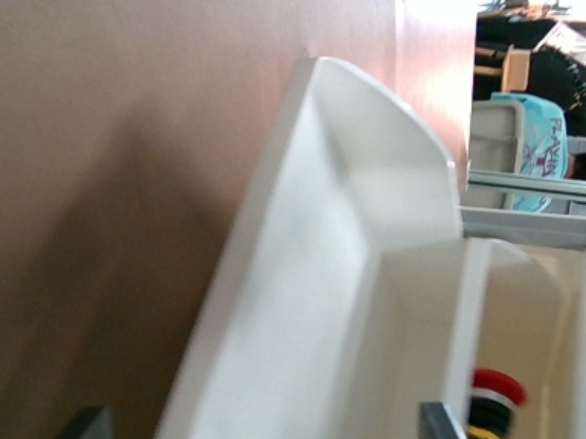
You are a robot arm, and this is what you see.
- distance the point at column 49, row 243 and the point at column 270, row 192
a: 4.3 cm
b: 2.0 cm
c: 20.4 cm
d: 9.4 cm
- d
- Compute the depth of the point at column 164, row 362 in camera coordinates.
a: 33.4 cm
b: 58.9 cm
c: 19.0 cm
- a
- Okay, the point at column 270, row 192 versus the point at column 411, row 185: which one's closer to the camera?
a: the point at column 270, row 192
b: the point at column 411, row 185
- a
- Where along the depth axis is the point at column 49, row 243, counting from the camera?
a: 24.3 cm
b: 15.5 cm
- a
